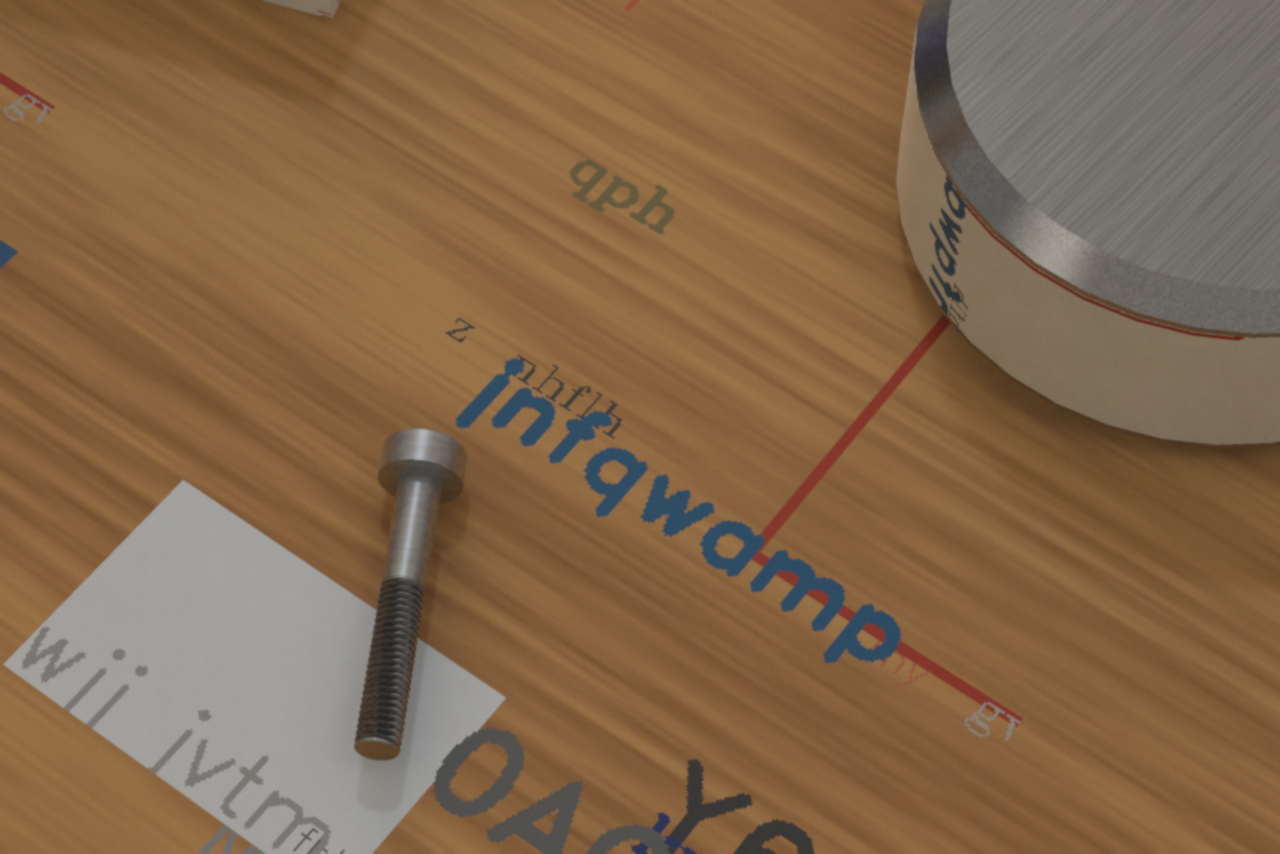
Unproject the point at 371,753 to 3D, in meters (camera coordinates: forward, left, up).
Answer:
(0.357, 0.034, -0.041)

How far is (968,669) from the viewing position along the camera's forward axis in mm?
370

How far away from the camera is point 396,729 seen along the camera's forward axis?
357 millimetres

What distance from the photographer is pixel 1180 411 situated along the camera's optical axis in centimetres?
37.8

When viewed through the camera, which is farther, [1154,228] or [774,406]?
[774,406]

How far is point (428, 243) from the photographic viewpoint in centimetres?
40.7

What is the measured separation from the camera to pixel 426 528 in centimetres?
37.2

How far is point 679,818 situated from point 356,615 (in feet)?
0.167

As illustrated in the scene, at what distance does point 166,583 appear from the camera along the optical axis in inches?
14.80

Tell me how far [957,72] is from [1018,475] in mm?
55

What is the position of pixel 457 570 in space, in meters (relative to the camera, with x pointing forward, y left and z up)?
(0.378, 0.024, -0.019)

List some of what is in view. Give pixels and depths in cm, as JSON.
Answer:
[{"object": "bolt", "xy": [418, 493], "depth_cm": 37.4}]

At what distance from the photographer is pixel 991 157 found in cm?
37.2

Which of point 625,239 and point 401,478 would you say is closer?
point 401,478

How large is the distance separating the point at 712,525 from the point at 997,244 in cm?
5.3

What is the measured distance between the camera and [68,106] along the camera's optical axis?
0.419 meters

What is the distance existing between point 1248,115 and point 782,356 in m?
0.071
